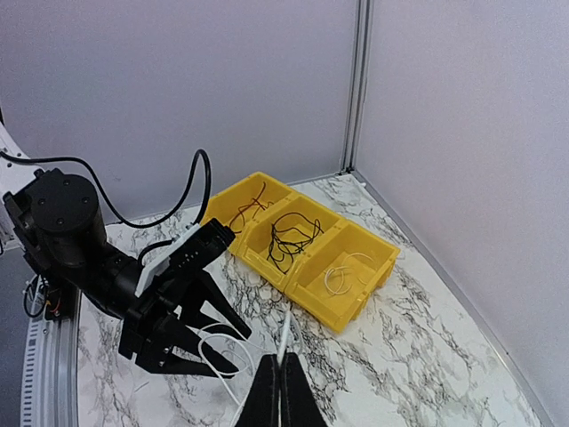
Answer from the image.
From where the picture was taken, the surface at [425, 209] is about 617 mm away.
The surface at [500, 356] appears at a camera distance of 409 mm.
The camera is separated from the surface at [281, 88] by 699 mm.
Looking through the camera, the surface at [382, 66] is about 638 mm away.
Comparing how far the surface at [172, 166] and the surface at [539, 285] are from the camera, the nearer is the surface at [539, 285].
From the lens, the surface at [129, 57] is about 534 mm away.
